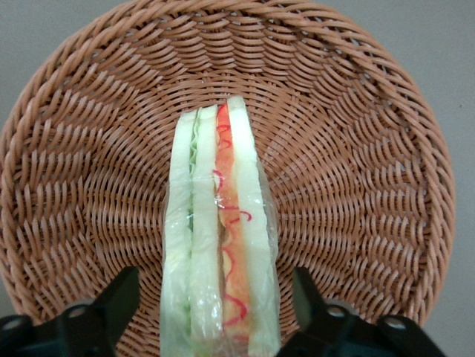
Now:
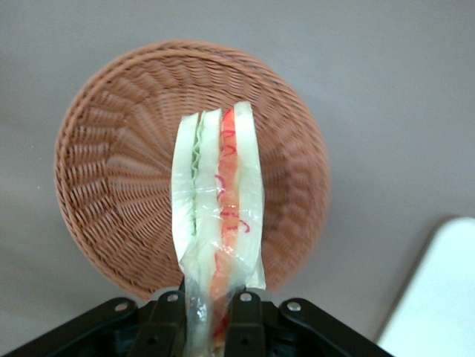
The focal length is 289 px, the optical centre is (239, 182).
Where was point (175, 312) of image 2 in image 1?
on the gripper
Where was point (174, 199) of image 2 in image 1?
moved
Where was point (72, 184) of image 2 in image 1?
[22, 214]
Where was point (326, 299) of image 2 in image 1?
out of view
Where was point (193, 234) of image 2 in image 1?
moved
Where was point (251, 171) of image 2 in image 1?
moved
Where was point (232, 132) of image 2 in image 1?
moved
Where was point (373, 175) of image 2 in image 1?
out of view
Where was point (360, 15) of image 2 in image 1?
out of view
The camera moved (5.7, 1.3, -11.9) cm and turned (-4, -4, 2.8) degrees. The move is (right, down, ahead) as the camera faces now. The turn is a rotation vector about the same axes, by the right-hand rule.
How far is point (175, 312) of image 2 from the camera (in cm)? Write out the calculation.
Same point in image 1: it moves with the camera, so can't triangulate
Estimated depth: about 10.7 cm
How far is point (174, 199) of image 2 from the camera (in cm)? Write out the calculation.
Same point in image 1: it moved, so can't triangulate
Estimated depth: about 14.4 cm
